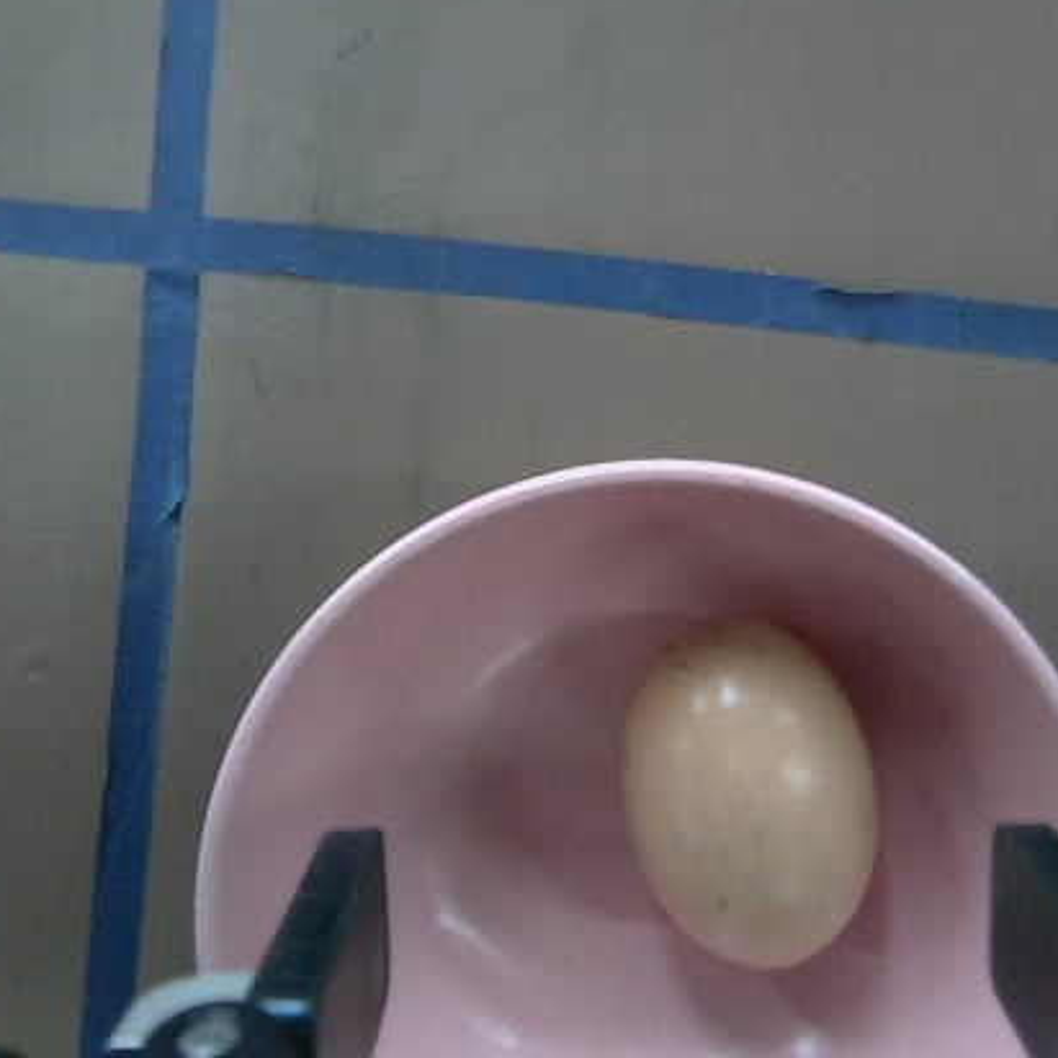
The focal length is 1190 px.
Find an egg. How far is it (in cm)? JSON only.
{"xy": [752, 791], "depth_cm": 19.2}
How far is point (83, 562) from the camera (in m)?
0.23
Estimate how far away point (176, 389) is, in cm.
22.5
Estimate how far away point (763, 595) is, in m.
0.21
